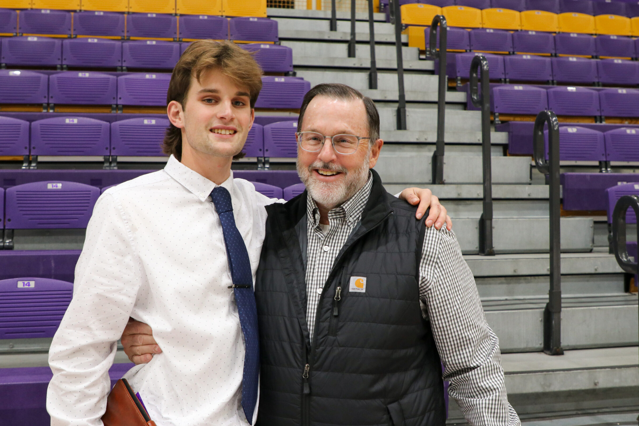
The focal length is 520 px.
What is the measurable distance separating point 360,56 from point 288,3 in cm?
357

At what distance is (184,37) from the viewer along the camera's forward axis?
595 centimetres

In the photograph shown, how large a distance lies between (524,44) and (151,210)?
6.58m

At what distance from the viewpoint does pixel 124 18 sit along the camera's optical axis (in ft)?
19.4

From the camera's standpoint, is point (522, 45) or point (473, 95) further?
point (522, 45)

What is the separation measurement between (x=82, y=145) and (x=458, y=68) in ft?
11.9

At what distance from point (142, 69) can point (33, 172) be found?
2300 millimetres

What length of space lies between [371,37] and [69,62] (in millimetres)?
2964

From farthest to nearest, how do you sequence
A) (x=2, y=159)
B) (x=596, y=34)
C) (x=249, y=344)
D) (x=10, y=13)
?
(x=596, y=34)
(x=10, y=13)
(x=2, y=159)
(x=249, y=344)

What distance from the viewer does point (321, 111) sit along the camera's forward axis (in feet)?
4.20

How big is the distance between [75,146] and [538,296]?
10.6 feet

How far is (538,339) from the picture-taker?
102 inches

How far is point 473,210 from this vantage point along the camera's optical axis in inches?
137

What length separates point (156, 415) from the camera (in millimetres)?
1109

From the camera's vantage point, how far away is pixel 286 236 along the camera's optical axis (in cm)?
129

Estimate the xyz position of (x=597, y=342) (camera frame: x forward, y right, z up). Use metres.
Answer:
(2.66, 1.41, -0.66)

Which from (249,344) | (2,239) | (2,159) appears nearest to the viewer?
(249,344)

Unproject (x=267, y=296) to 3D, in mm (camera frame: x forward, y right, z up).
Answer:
(1235, -124, -199)

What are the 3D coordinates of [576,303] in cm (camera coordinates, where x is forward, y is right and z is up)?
(284, 140, -49)

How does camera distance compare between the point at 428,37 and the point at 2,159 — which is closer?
the point at 2,159

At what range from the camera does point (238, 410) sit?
116cm

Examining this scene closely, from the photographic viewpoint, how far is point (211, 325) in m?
1.11

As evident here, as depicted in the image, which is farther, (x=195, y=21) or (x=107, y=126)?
(x=195, y=21)
